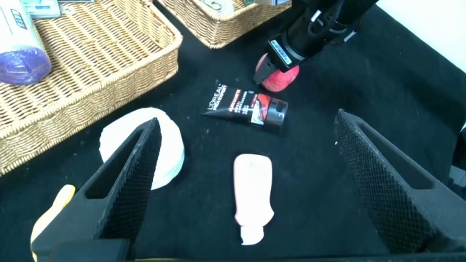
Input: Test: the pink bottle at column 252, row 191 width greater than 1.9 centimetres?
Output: Yep.
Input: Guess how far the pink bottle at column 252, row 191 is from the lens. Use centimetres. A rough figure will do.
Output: 31 centimetres.
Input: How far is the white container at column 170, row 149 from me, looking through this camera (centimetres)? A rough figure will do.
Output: 30 centimetres.
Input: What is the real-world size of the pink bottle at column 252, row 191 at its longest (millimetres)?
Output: 113 millimetres.
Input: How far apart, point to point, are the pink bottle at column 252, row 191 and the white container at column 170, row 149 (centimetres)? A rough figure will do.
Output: 12 centimetres.
